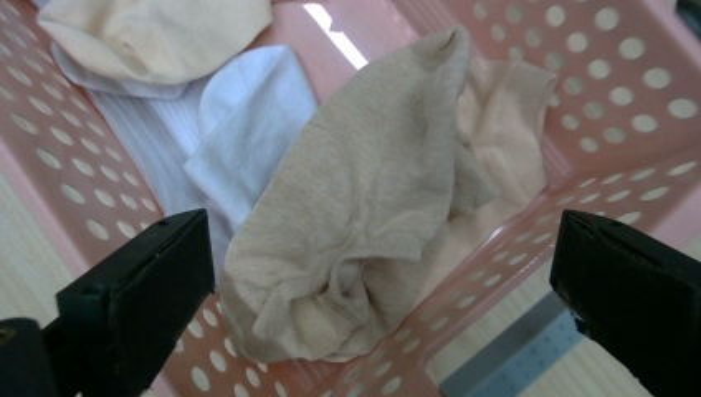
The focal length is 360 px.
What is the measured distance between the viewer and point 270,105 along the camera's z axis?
178 millimetres

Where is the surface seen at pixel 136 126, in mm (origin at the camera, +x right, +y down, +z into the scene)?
(-110, -37, 184)

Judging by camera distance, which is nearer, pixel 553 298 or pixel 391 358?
pixel 553 298

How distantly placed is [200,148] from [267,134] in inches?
1.34

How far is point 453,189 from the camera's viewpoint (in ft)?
0.556

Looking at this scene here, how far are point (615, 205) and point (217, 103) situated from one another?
0.180m

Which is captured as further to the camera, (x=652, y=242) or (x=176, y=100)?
(x=176, y=100)

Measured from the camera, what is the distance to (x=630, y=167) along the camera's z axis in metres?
0.162

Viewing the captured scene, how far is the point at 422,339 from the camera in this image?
0.499 ft

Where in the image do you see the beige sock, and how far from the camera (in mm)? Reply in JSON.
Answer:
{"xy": [356, 224], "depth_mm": 163}

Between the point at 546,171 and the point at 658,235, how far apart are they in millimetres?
88

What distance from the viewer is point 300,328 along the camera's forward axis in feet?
0.519

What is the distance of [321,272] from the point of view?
0.158 m

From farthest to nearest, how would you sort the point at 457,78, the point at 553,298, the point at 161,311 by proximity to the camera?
the point at 457,78, the point at 553,298, the point at 161,311

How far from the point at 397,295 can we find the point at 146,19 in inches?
7.26

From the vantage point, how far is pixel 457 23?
20.4 cm

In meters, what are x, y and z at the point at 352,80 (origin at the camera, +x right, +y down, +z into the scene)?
(0.002, -0.058, 0.176)

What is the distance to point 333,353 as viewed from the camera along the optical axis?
0.166 m

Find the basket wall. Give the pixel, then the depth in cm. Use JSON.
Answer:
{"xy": [529, 240], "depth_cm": 16.8}
